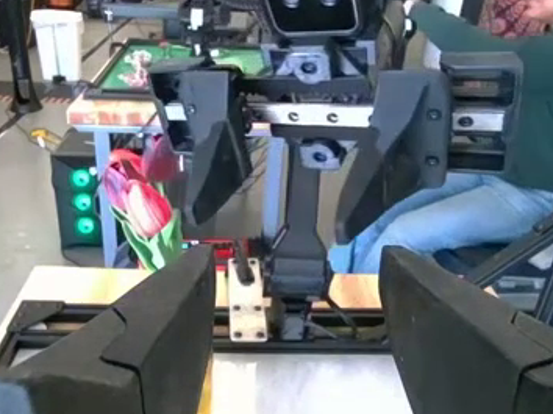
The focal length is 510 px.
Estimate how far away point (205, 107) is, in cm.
24.1
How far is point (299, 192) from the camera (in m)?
0.605
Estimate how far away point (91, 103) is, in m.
1.644
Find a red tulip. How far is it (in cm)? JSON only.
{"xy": [149, 208], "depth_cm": 40.0}
